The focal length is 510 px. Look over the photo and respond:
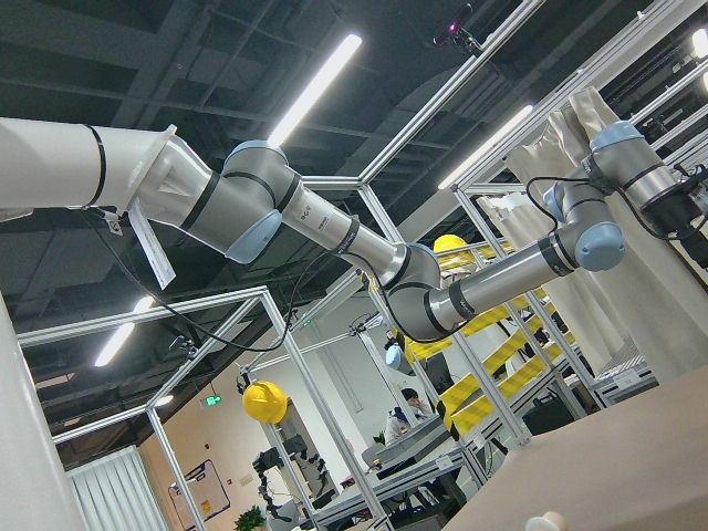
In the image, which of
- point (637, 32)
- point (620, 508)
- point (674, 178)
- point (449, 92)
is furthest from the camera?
point (637, 32)

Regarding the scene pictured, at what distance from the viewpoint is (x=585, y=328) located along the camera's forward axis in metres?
2.156

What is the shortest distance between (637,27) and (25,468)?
1895 millimetres

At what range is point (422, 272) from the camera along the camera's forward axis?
1069 mm

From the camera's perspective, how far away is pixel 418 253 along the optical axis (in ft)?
3.566

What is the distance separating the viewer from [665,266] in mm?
1590

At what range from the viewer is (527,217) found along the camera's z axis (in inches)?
91.61

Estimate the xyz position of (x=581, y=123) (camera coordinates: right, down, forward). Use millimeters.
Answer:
(758, -471, 1715)

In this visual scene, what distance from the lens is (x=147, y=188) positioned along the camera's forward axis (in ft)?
2.564

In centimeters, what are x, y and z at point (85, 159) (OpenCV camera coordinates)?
(-37.8, -14.6, 71.7)

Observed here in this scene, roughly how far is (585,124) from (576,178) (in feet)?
3.002

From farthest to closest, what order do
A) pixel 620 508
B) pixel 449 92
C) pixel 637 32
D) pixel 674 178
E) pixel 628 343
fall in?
pixel 628 343 → pixel 637 32 → pixel 449 92 → pixel 674 178 → pixel 620 508

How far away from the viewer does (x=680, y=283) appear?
1.568 m

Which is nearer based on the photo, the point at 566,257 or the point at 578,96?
the point at 566,257

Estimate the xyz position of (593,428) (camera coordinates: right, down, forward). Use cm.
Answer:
(53.8, 37.3, 115.5)

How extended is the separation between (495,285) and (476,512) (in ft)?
1.577

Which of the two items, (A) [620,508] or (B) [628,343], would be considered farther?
(B) [628,343]

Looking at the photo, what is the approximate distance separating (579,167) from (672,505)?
0.554 m

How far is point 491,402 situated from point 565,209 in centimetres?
73.7

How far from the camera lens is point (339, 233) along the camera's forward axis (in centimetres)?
103.5

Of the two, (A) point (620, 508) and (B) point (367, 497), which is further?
(B) point (367, 497)

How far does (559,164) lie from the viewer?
1.832 meters

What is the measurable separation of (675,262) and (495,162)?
0.705 m
